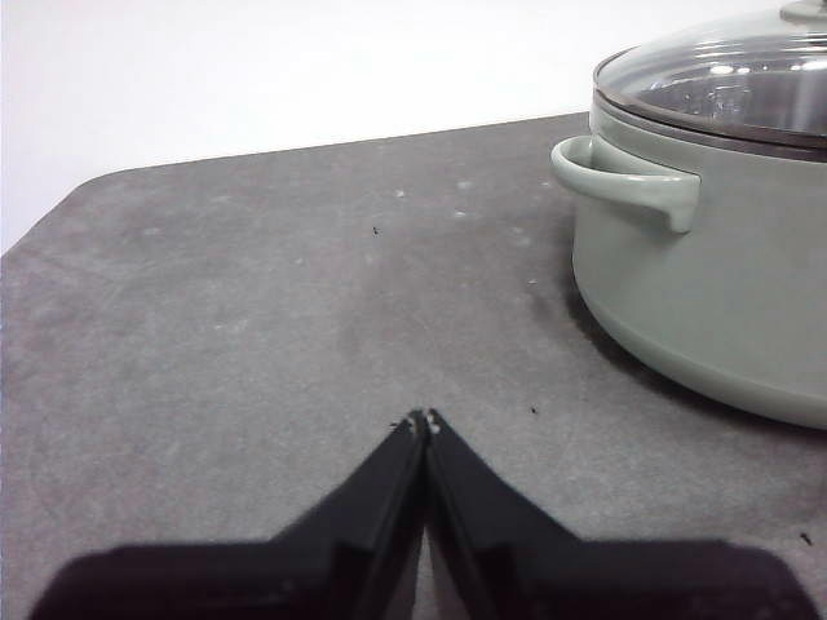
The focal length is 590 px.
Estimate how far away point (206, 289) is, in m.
0.454
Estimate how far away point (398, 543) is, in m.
0.094
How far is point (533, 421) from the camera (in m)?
0.305
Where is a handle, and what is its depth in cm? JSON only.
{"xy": [664, 186], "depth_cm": 23.9}
